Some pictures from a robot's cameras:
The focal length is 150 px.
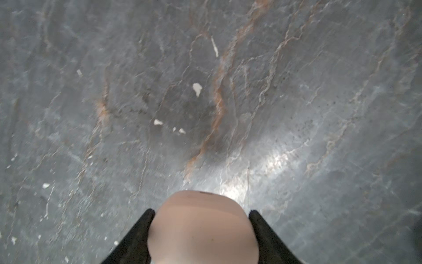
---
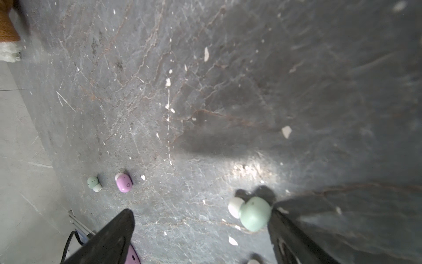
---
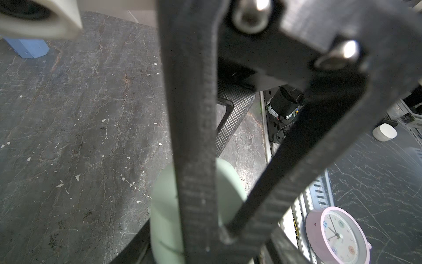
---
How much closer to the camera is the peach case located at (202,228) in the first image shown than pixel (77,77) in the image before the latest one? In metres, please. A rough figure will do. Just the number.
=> 0.11
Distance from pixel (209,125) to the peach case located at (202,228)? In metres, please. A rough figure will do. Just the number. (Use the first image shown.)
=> 0.08
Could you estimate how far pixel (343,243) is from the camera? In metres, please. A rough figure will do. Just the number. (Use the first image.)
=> 0.14
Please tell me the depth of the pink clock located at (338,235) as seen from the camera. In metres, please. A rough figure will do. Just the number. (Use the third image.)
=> 0.25
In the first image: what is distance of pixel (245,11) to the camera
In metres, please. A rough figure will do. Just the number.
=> 0.11
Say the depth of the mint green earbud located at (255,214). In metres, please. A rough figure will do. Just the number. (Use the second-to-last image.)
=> 0.09
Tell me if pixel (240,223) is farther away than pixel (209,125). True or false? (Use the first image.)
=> False.
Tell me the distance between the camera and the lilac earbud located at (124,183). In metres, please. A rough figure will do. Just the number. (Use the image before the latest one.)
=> 0.18
